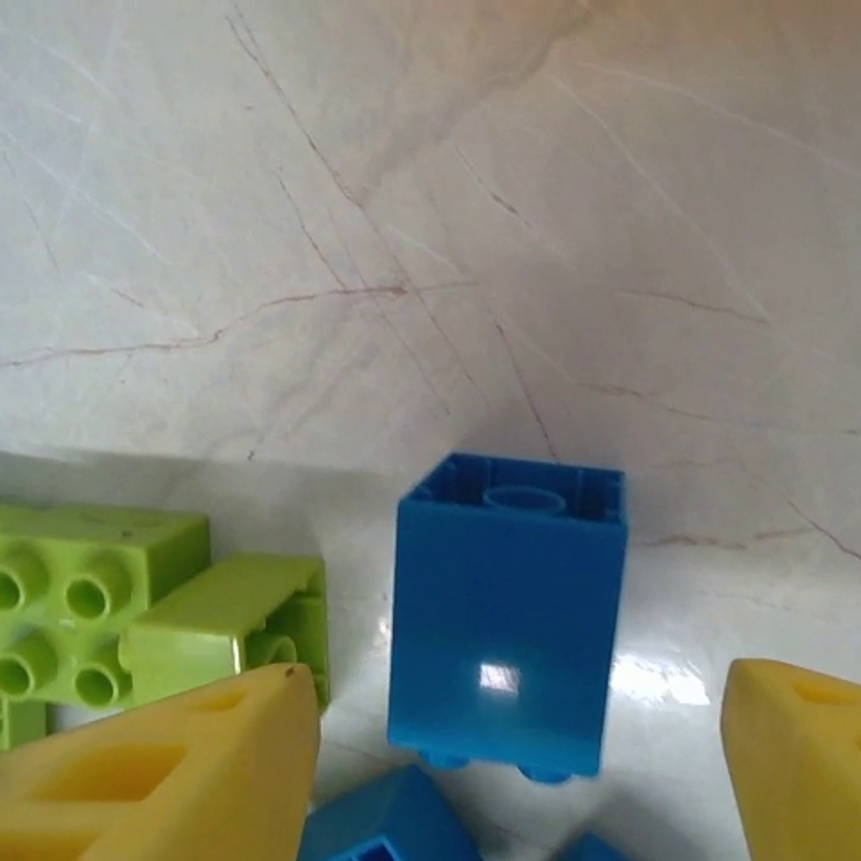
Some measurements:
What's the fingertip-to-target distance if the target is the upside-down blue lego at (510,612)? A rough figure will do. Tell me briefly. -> The upside-down blue lego at (510,612) lies roughly 0.01 meters from the fingertips.
